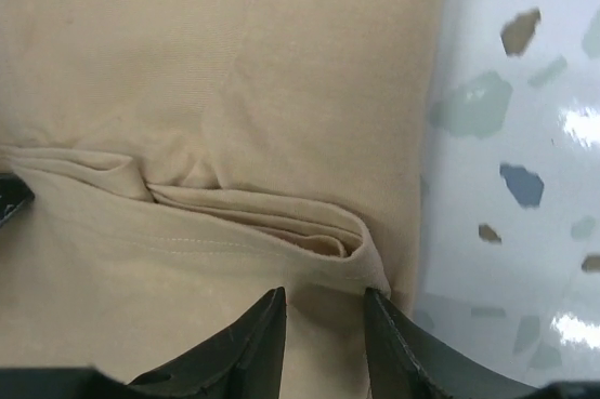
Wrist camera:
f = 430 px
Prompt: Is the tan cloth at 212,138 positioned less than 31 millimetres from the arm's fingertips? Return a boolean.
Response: false

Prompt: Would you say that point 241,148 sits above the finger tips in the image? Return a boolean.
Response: true

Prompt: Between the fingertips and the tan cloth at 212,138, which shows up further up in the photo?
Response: the tan cloth at 212,138

